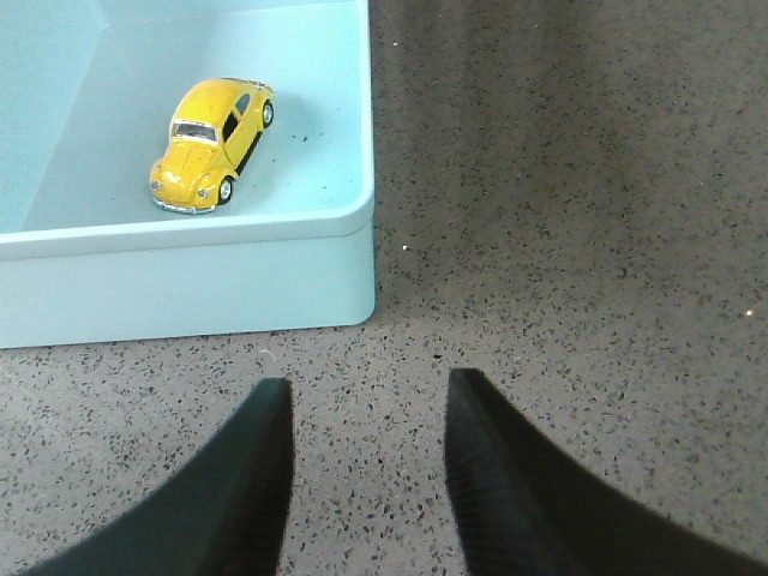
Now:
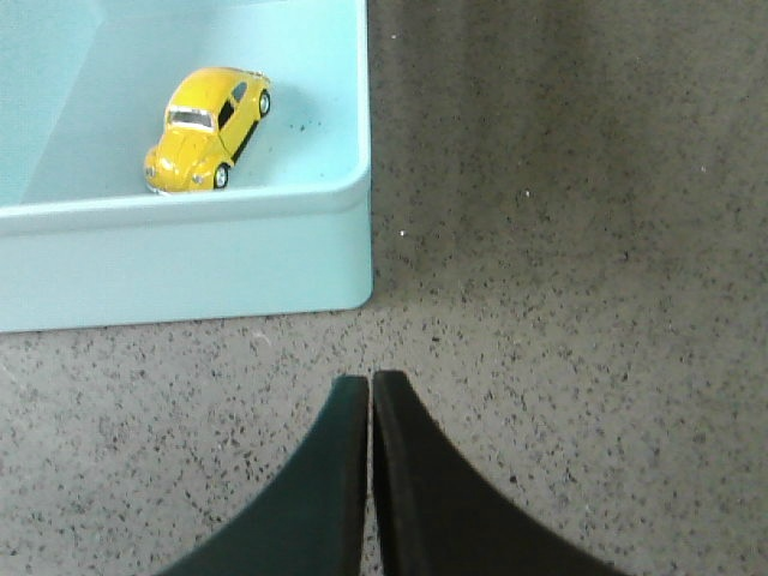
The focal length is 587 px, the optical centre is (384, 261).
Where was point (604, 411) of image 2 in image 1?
[601, 430]
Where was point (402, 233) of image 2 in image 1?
[404, 247]
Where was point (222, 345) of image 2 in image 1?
[229, 361]
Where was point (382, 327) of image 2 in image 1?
[384, 343]
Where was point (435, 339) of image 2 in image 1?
[436, 356]
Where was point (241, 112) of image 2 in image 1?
[245, 123]
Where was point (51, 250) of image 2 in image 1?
[61, 277]
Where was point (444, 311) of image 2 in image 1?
[445, 327]
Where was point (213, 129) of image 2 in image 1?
[217, 142]
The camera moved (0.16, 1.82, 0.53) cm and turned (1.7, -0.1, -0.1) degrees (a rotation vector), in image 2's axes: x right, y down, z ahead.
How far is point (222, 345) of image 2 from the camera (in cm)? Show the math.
Match in image 1: (229, 361)
Lens distortion: small
Corrected for the turn = (229, 361) rotated by (-1.7, 0.1, 0.1) degrees = (229, 379)
Parallax in y = 379 - 345 = 34 px
Pixels from centre = 379 - 261 = 118 px
Depth = (focal length · move down - pixels from centre · move ahead) / parallax = (587 · 1.82 - 118 · 0.53) / 34 = (1068.34 - 62.54) / 34 = 1005.8 / 34 = 29.6 cm
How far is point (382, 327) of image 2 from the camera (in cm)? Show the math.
Match in image 1: (384, 343)
Lens distortion: small
Corrected for the turn = (384, 343) rotated by (-1.7, 0.1, 0.1) degrees = (385, 361)
Parallax in y = 361 - 327 = 34 px
Pixels from centre = 361 - 261 = 100 px
Depth = (focal length · move down - pixels from centre · move ahead) / parallax = (587 · 1.82 - 100 · 0.53) / 34 = (1068.34 - 53) / 34 = 1015.34 / 34 = 29.9 cm
